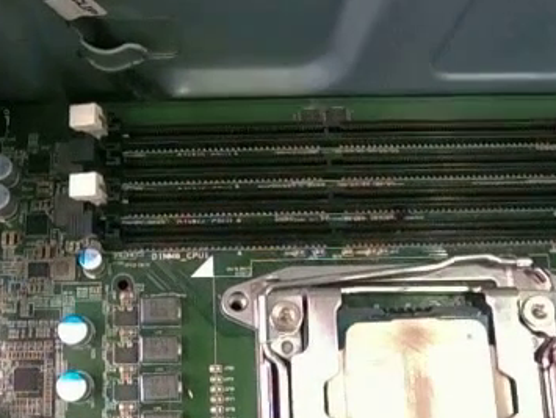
Find the real distance, not the image one, between the surface at (315, 171) and the cpu cover at (285, 389).
[A] 0.033 m [B] 0.017 m [C] 0.120 m [D] 0.063 m
D
What is the depth value of the surface at (60, 97)?
[A] 0.307 m [B] 0.185 m [C] 0.847 m [D] 0.510 m
B
Depth reading at the cpu cover at (285, 389)?
[A] 0.261 m [B] 0.162 m [C] 0.420 m [D] 0.675 m
B
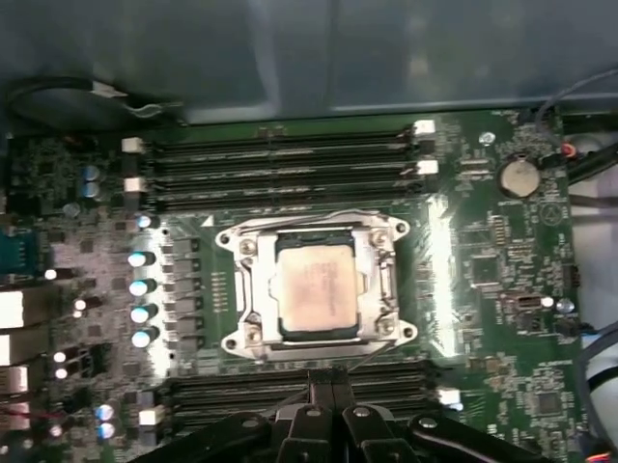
Find the real distance, not the image one, between the surface at (308, 355) and the cpu cover at (252, 279).
[A] 0.050 m [B] 0.124 m [C] 0.079 m
A
What is the depth value of the surface at (275, 297)?
[A] 0.325 m [B] 0.198 m
B
Depth reading at the surface at (417, 290)?
[A] 0.086 m [B] 0.206 m [C] 0.133 m [D] 0.318 m
B
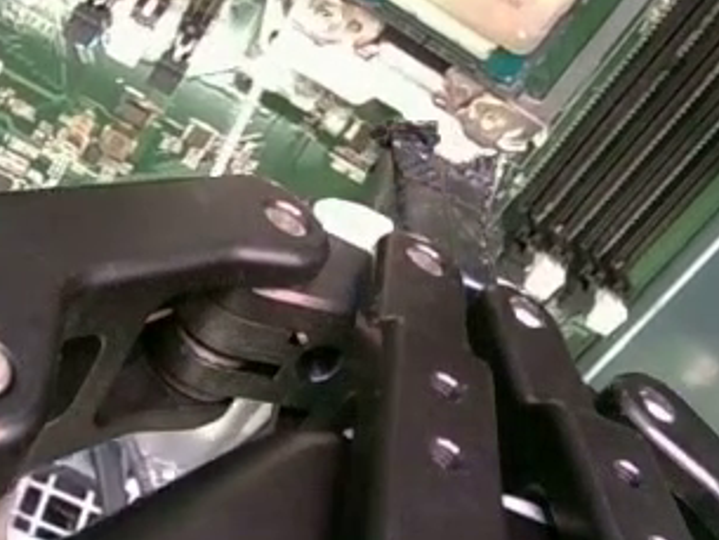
Find the real distance, not the image one, between the surface at (446, 387) and the surface at (317, 406).
[A] 0.015 m [B] 0.026 m [C] 0.083 m [D] 0.047 m
B
What is the depth value of the surface at (715, 272)?
[A] 0.237 m [B] 0.426 m [C] 0.766 m [D] 0.132 m
A
Depth reading at the surface at (597, 503)?
[A] 0.176 m [B] 0.089 m [C] 0.247 m [D] 0.125 m
B
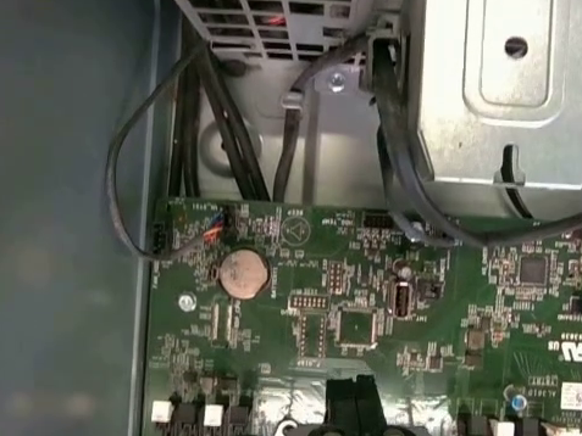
Find the real distance, not the image one, between the green motherboard at (425, 305) and the surface at (165, 171).
[A] 0.127 m [B] 0.277 m
A
What is the depth value of the green motherboard at (425, 305)?
[A] 0.918 m [B] 0.432 m [C] 1.947 m [D] 0.204 m
D
Depth reading at the surface at (59, 91)?
[A] 0.490 m [B] 0.134 m [C] 0.257 m [D] 0.935 m
B
